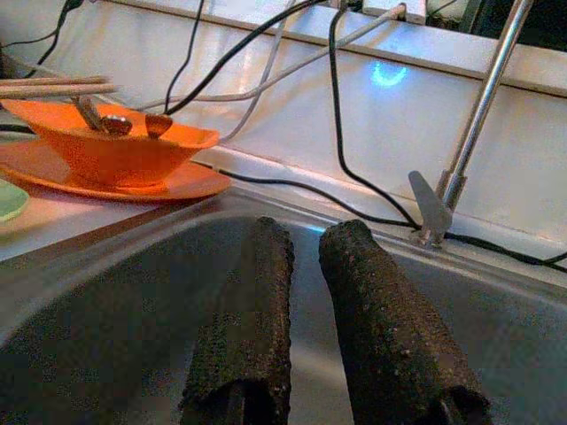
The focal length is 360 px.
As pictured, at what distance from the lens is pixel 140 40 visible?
50.5 centimetres

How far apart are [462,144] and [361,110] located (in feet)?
0.43

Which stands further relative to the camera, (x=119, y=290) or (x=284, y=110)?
(x=284, y=110)

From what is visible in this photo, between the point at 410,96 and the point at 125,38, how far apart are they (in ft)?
1.34

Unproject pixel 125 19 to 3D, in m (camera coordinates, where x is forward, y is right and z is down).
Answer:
(0.506, -0.226, -0.274)

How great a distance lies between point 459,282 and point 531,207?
15.5 cm

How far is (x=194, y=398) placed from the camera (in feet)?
0.18

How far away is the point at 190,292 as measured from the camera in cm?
34.1

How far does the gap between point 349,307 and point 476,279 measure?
350mm

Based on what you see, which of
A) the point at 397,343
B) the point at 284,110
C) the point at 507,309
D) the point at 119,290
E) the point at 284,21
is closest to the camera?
the point at 397,343

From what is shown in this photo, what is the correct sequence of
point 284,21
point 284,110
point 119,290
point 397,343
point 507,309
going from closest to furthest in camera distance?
point 397,343, point 119,290, point 507,309, point 284,21, point 284,110

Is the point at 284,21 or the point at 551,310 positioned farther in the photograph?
the point at 284,21

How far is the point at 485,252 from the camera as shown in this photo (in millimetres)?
427

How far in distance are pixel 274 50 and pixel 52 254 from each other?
339 mm

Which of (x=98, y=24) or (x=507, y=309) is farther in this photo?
(x=98, y=24)

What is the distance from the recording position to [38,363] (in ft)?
0.57

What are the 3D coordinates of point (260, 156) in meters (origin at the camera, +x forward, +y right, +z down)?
(0.501, -0.033, -0.075)

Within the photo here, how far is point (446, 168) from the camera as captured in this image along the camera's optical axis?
17.36 inches

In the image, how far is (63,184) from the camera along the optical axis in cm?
30.1

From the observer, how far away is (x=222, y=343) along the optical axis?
6.0 centimetres

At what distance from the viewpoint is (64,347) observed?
7.55 inches

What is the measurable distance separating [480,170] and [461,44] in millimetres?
150

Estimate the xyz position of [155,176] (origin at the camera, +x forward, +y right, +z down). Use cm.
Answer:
(35.1, -12.6, -3.3)
